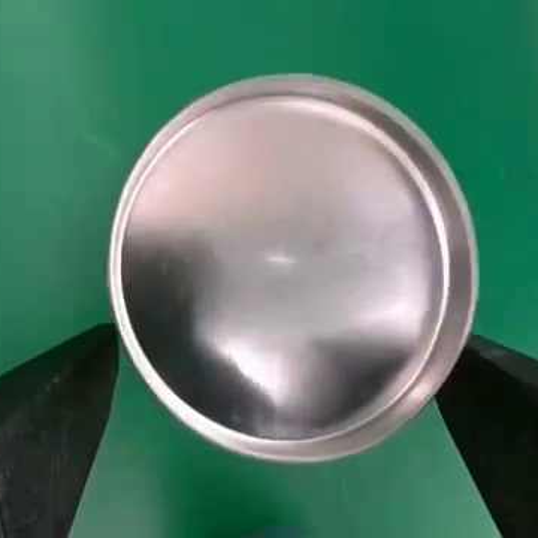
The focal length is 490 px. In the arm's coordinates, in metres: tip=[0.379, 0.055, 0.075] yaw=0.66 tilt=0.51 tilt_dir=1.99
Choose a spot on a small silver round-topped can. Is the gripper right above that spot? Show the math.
Small silver round-topped can: pixel (293, 284)
Spot straight below the gripper: (286, 349)
Gap right in the picture ≈ -0.002 m
Gap up in the picture ≈ 0.013 m
Picture right, in the arm's axes = (cos(yaw), sin(yaw)) = (cos(0.66), sin(0.66)) = (0.790, 0.613)
Picture up, in the arm's axes = (-sin(yaw), cos(yaw)) = (-0.613, 0.790)
Move = gap right × picture right + gap up × picture up = -0.002 × (0.790, 0.613) + 0.013 × (-0.613, 0.790) = (-0.010, 0.009) m
Goal = tip + move = (0.379, 0.055) + (-0.010, 0.009) = (0.369, 0.064) m
Distance to move = √((-0.010)² + 0.009²) = 0.013 m
Lined up (within 0.02 m)? 0.013 < 0.02, so yes
